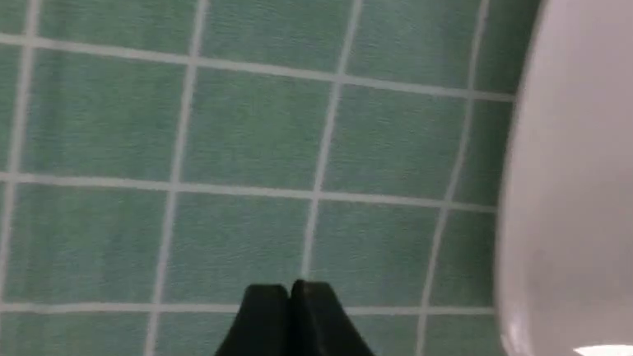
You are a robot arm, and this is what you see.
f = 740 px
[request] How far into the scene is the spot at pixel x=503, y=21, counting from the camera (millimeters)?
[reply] 257
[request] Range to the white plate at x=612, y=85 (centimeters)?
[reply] 27.2
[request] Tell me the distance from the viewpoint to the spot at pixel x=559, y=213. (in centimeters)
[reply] 27.7
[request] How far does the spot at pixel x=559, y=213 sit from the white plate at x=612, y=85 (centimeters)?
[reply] 4.9
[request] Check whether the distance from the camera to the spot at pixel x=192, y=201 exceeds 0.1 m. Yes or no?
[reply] Yes
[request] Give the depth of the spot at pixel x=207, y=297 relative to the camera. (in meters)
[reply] 0.241
